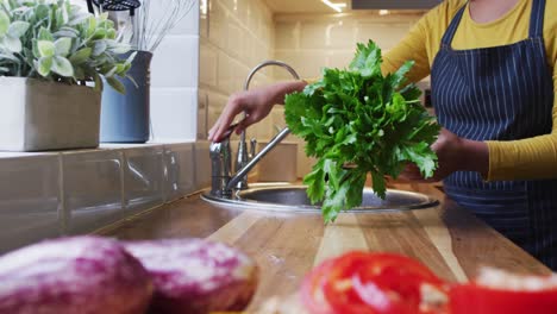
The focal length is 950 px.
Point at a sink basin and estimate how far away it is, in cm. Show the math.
Pixel: (304, 203)
Edge pixels: (201, 196), (437, 201)
Size in pixels = √((437 - 201)² + (201 - 196)²) = 236 px
Real size ≈ 48.0 cm
Depth = focal length × real size / size in pixels = 950 × 48.0 / 236 = 193.2 cm
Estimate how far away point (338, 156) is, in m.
1.335
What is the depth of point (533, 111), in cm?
178.9
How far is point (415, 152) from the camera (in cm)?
131.6
